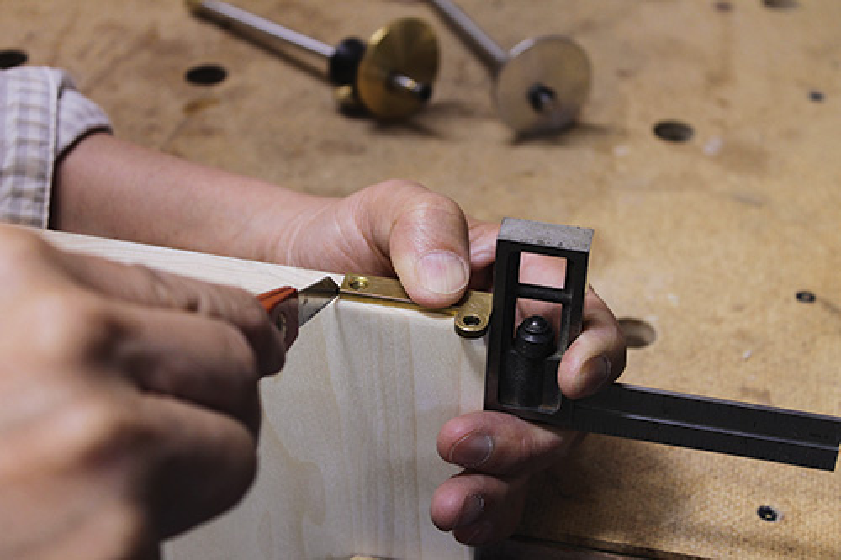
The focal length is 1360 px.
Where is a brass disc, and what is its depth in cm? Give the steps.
Position in the image: (397, 68)
Opposite edges: (379, 116), (417, 19)
Span in pixels = √((417 − 379)² + (116 − 19)²) = 104 px
Real span ≈ 4.6 cm
Depth = focal length × real span ÷ span in pixels = 1360 × 4.6 ÷ 104 = 60.2 cm
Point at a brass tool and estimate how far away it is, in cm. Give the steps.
Position in the image: (399, 298)
Opposite edges: (342, 283), (490, 318)
Span in pixels = √((490 − 342)² + (318 − 283)²) = 152 px
Real span ≈ 4.2 cm
Depth = focal length × real span ÷ span in pixels = 1360 × 4.2 ÷ 152 = 37.6 cm
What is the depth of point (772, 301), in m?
0.490
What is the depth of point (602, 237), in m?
0.524
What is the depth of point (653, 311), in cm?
48.7
